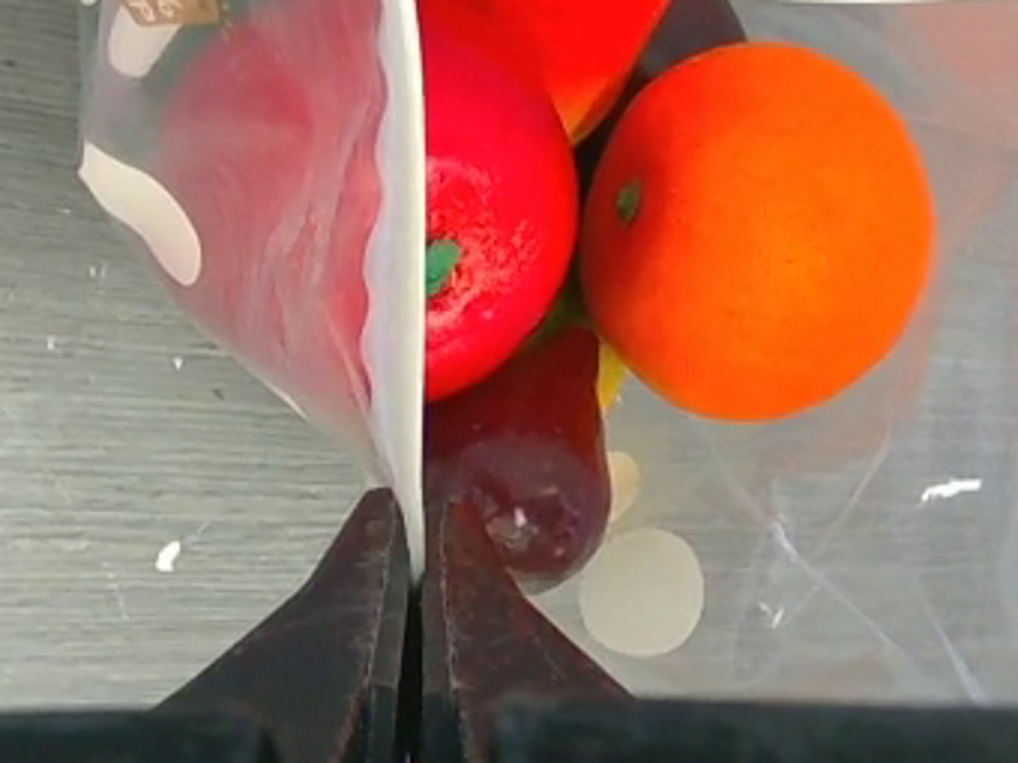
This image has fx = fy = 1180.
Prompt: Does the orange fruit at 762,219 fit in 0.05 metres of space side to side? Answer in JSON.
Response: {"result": false}

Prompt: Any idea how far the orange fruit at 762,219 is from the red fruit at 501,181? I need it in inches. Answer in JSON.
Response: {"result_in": 2.2}

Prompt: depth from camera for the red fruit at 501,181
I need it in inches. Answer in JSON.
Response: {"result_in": 7.8}

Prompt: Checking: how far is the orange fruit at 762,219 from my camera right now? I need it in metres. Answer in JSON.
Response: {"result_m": 0.222}

